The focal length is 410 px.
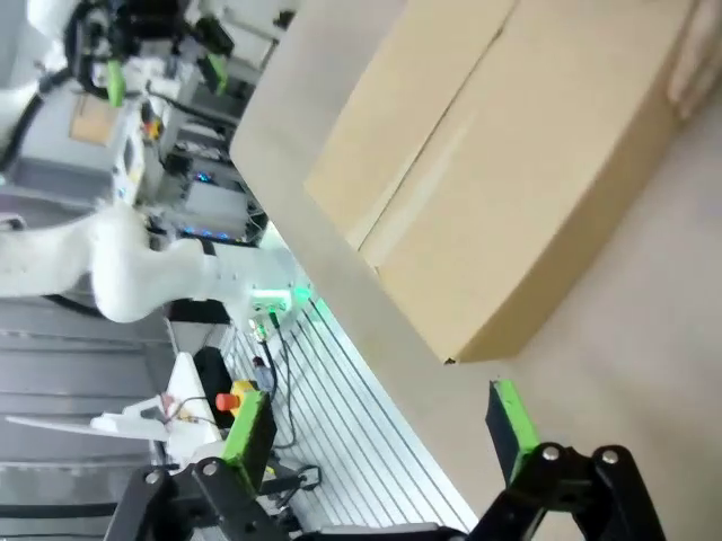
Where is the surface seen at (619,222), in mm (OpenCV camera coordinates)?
(203, -46, 274)

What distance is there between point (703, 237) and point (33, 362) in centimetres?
401.5

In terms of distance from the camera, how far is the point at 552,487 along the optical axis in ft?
0.283

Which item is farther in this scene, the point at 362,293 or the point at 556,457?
the point at 362,293

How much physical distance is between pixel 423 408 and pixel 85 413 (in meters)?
3.398

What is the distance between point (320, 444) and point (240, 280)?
345mm

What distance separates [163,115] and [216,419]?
1613mm

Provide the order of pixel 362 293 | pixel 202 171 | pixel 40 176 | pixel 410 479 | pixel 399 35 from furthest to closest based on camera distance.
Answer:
pixel 40 176 → pixel 202 171 → pixel 410 479 → pixel 362 293 → pixel 399 35

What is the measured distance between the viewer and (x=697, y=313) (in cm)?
22.3

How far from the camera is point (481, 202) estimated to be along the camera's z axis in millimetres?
257

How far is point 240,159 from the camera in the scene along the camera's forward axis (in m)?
0.765

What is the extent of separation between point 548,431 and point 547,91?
26.1 centimetres

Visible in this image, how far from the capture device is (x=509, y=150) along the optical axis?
242 mm

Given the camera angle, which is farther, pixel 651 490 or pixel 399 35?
pixel 399 35

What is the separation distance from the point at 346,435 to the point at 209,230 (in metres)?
1.894

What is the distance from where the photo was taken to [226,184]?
2222mm

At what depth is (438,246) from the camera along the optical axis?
28.1cm

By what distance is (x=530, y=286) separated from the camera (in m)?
0.248

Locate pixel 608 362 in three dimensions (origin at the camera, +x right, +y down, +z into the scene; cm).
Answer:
(19.2, 6.3, 27.2)

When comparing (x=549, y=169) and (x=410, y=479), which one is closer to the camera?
(x=549, y=169)

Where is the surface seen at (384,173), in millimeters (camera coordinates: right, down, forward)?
(18, -88, 323)

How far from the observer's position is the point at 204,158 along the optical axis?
6.621 feet

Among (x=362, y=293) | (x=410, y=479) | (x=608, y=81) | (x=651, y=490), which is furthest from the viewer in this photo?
(x=410, y=479)
